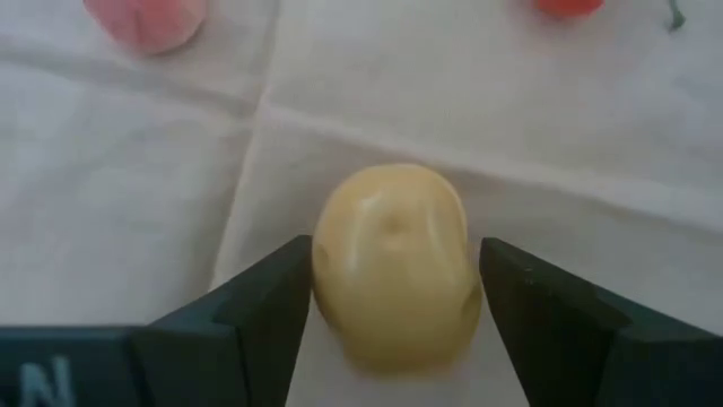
Estimate the sideways and vertical offset of the tan potato @ (393, 262) from the gripper's line of sight. Use centimetres. Reply in plain English.
Answer:
0.3 cm to the left and 1.1 cm up, then it's aligned.
